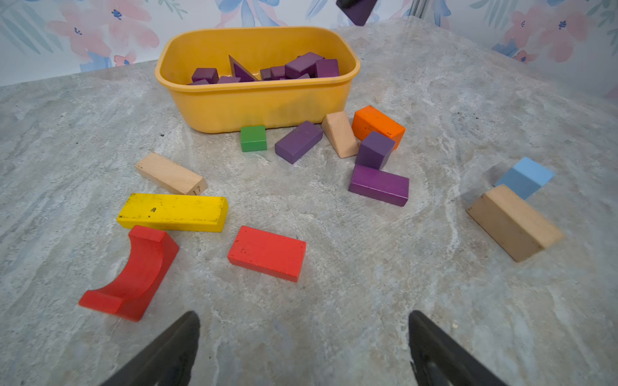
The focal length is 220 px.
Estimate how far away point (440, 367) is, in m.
0.073
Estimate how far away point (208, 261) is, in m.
0.188
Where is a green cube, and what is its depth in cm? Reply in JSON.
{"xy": [252, 133], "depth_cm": 26.7}
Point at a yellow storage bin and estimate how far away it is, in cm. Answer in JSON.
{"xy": [275, 103], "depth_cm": 25.8}
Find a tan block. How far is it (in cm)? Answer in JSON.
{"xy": [520, 229], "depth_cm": 18.7}
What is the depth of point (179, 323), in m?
0.083
